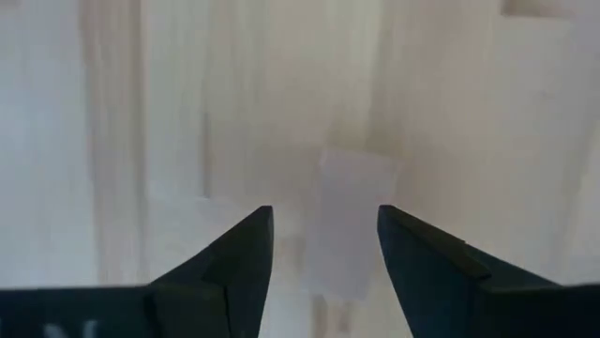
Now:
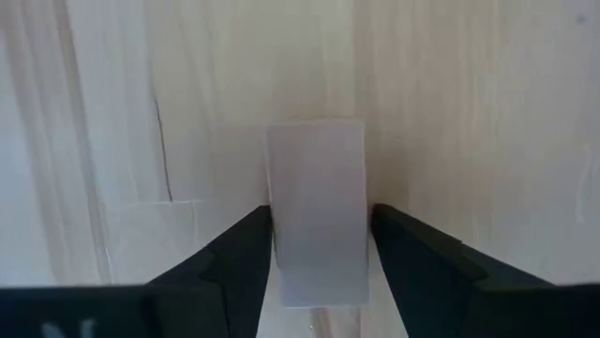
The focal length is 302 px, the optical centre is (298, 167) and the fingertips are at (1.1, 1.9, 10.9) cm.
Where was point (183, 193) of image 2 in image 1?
[220, 194]
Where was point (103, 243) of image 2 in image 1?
[144, 234]
